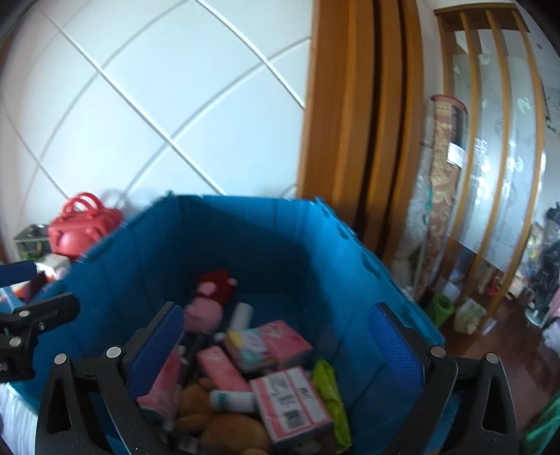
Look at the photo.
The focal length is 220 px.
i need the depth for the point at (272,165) 76.7 cm
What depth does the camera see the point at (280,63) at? 63.1 cm
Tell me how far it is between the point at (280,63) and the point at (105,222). 77.4 cm
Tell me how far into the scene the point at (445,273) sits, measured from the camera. 106.8 cm
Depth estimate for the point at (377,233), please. 83.8 cm
